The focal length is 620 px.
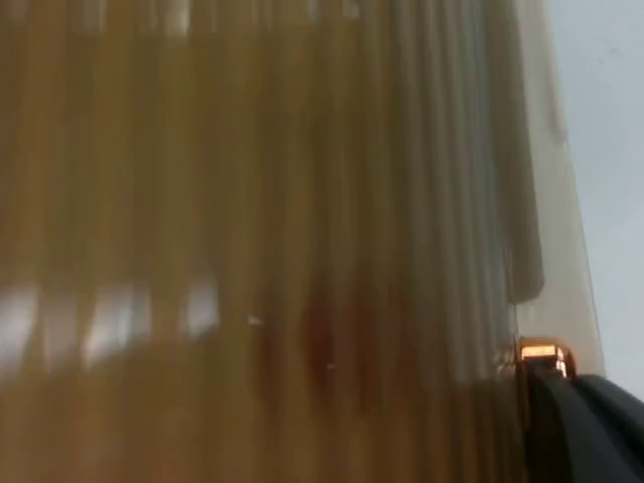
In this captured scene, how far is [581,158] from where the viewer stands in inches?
11.06

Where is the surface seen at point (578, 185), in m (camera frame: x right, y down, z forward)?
(0.114, -0.030, 0.280)

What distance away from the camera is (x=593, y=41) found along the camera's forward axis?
286mm

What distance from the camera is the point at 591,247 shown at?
275 mm

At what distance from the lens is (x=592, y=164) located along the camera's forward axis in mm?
279

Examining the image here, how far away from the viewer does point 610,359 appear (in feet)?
0.875

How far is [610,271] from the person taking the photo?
0.890 feet

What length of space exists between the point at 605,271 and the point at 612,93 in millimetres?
81

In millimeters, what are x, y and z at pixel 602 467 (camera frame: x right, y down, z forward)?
(37, 29, 84)

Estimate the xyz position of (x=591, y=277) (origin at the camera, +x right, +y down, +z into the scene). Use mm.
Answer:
(116, 11, 273)

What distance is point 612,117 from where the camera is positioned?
0.280 m

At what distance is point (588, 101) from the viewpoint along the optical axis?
28.4 centimetres

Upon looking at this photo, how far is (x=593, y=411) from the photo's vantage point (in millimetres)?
101
